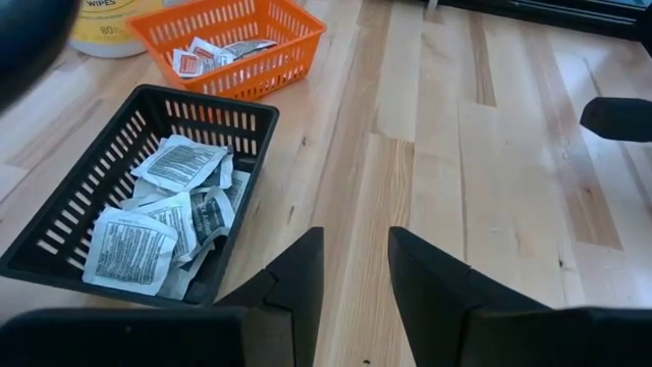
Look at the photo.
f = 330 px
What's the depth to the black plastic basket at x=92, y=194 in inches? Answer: 8.6 inches
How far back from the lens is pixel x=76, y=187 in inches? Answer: 8.2 inches
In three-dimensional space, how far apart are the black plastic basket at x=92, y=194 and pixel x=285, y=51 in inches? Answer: 7.8 inches
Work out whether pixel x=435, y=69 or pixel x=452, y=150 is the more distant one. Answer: pixel x=435, y=69
